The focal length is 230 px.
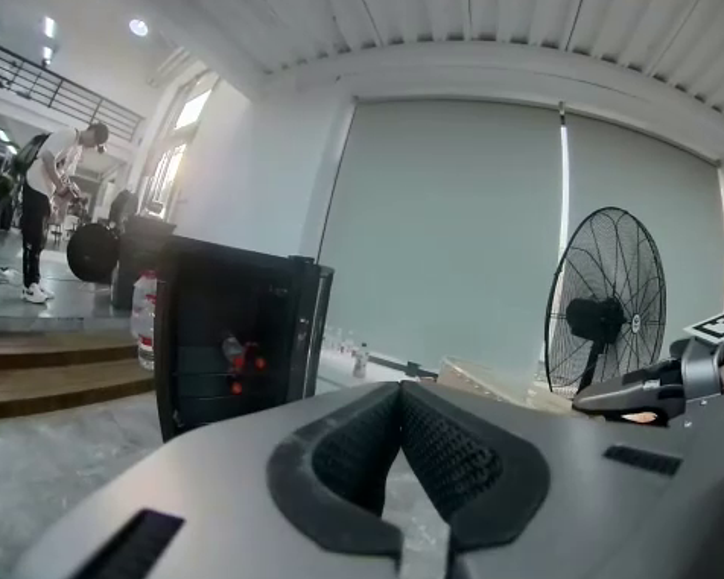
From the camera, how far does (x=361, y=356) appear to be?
156.2cm

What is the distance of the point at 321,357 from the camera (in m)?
1.834

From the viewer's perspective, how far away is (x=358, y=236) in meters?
1.898

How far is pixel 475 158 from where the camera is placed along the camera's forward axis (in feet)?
4.927

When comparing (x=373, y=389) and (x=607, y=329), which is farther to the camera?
(x=607, y=329)

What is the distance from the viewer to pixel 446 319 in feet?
5.285

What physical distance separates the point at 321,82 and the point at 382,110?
746 mm

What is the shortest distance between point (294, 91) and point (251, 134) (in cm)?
66.3

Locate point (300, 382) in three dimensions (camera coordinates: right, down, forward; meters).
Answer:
(-0.209, 0.309, 0.755)

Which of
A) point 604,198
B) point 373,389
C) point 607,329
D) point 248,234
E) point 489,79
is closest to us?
point 373,389

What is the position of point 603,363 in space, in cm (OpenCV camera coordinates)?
(92.3, 32.4, 59.7)

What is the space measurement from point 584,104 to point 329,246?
2569mm

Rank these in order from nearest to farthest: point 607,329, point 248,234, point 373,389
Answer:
point 373,389 → point 607,329 → point 248,234

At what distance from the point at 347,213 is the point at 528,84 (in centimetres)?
193.1

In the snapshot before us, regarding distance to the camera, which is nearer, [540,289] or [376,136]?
[540,289]

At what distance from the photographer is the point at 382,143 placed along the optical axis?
1.826 meters

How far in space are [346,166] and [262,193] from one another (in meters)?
0.831

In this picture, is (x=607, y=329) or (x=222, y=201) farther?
(x=222, y=201)

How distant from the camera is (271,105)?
211.8cm

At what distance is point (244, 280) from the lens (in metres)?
0.930

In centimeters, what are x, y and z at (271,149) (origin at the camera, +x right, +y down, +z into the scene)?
(-94.5, -136.7, 204.0)

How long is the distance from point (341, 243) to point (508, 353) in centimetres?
158.3

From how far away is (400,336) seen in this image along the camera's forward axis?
174.8 cm
